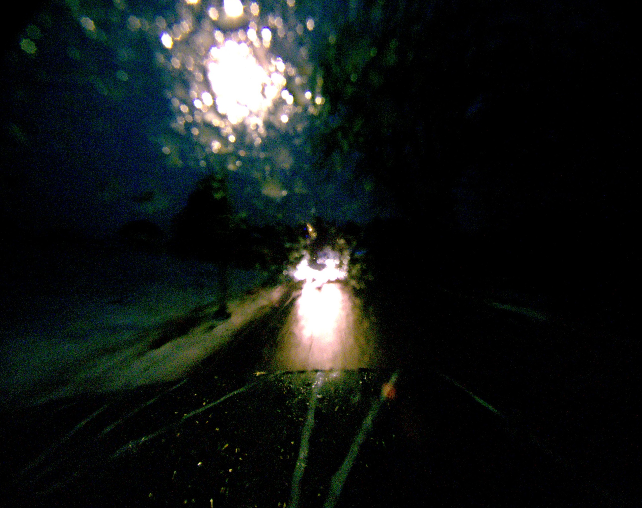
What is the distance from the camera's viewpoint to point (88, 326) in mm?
6393

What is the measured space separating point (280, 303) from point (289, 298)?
1.04 metres

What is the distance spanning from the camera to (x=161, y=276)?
662 inches

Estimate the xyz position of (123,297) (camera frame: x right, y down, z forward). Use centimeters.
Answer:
(-875, 181, 993)

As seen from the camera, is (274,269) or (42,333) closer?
(42,333)

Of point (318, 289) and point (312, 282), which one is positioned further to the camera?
point (312, 282)

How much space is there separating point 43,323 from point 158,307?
2835mm

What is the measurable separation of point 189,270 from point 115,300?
12.7 metres

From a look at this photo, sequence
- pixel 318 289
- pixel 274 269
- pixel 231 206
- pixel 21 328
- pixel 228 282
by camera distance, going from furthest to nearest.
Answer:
pixel 231 206, pixel 274 269, pixel 228 282, pixel 318 289, pixel 21 328

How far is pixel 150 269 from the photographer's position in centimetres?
1988

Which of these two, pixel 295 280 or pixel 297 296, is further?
pixel 295 280

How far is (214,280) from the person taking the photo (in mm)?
16229

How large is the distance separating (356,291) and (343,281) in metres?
3.89

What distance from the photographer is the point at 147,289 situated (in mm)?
11802

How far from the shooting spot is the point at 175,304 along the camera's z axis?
9.33 meters

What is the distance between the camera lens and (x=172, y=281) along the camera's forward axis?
14.9 metres

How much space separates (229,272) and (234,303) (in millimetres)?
14561

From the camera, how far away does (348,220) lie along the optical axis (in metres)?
50.4

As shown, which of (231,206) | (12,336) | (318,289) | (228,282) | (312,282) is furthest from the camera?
(231,206)

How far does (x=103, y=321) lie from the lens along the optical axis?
22.6 feet

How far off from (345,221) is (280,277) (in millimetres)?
39987

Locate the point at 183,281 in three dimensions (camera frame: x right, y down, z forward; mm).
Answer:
(-9277, 1683, 15089)

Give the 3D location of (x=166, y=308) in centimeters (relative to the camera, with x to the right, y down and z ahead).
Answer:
(-604, 202, 875)
